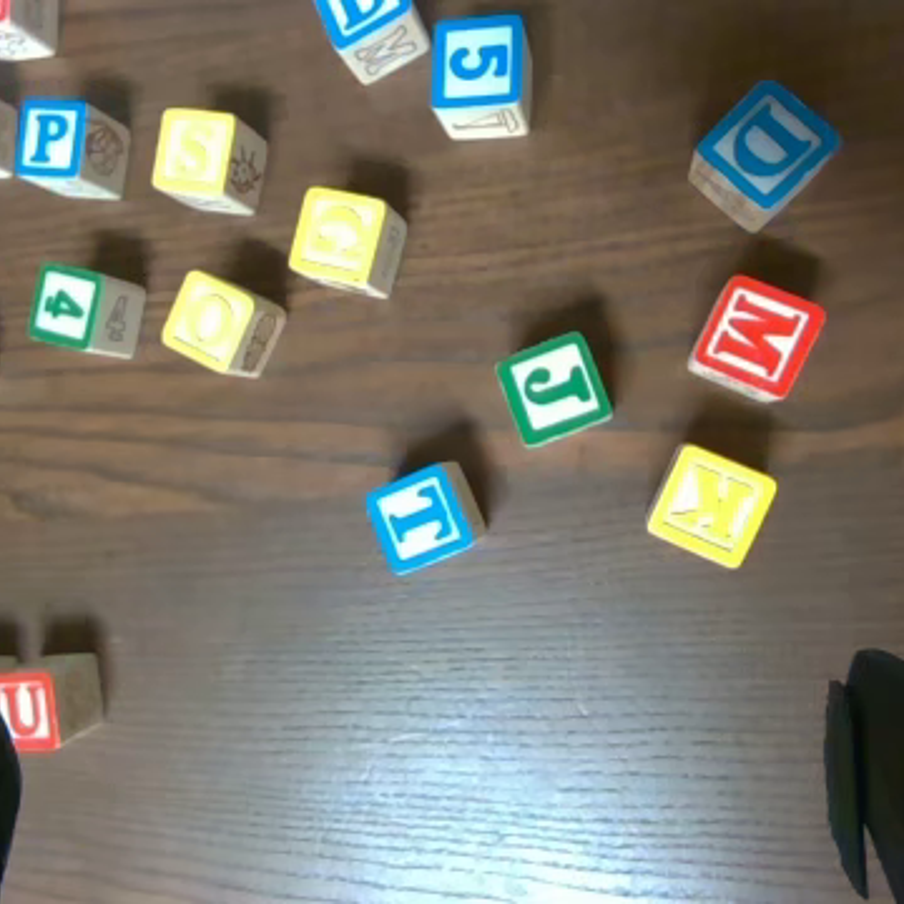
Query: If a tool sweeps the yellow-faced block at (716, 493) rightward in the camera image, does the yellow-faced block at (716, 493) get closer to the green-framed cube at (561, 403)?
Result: no
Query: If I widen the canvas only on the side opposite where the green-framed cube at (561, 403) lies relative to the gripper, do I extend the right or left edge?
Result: left
